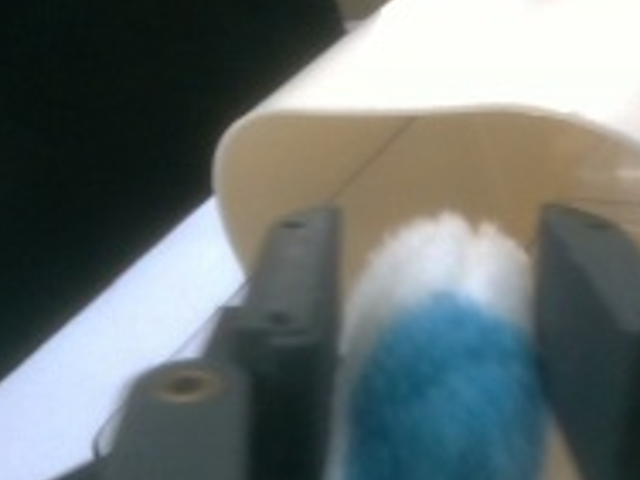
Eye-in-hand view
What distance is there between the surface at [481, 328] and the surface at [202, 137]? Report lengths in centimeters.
The segment joining the surface at [481, 328] and the surface at [202, 137] has a length of 123.0 centimeters.
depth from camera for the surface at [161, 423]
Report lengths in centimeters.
The depth of the surface at [161, 423] is 6.5 centimeters.
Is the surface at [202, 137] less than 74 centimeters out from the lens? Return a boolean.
False
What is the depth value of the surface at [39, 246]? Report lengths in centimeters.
Along the camera's viewing axis, the surface at [39, 246] is 113.3 centimeters out.
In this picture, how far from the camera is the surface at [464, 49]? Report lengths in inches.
The surface at [464, 49] lies at roughly 5.1 inches from the camera.
